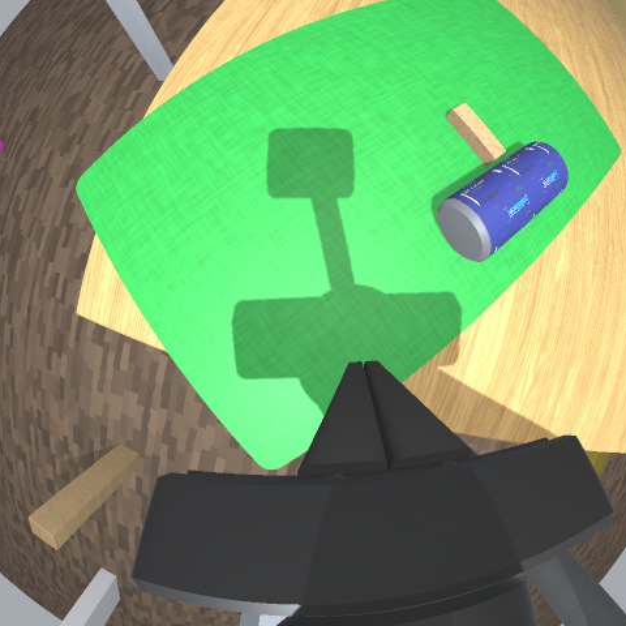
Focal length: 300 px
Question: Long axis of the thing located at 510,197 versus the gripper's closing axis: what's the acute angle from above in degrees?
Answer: 33

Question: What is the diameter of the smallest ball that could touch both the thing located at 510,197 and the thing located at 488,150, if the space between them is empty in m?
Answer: 0.006

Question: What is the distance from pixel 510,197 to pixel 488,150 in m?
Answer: 0.070

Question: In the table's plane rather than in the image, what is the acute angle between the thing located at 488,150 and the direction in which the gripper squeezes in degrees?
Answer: 54

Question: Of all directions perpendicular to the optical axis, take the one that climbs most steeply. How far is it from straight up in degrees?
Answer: 87

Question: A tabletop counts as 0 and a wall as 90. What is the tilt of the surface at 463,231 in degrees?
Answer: 90

